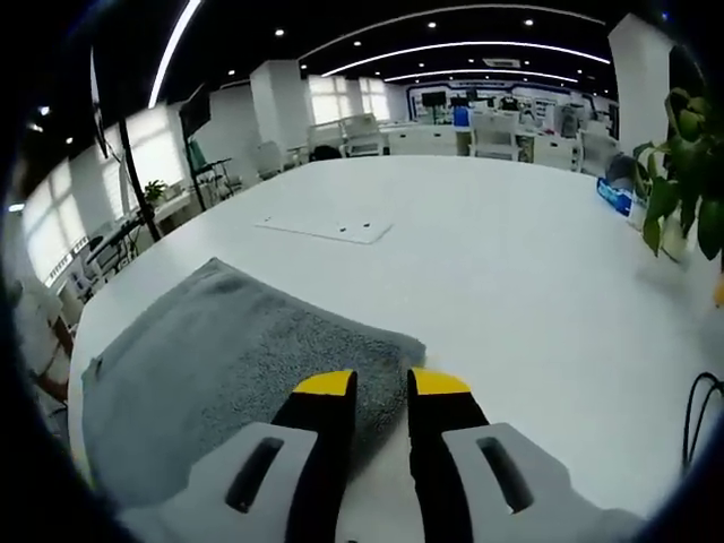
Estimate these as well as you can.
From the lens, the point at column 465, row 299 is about 7.6 inches away.
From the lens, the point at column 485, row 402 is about 4.6 inches away.
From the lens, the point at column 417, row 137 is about 90.5 inches away.
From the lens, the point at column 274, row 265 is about 11.3 inches away.
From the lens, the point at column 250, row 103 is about 145.2 inches away.
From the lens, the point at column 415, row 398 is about 3.2 inches away.
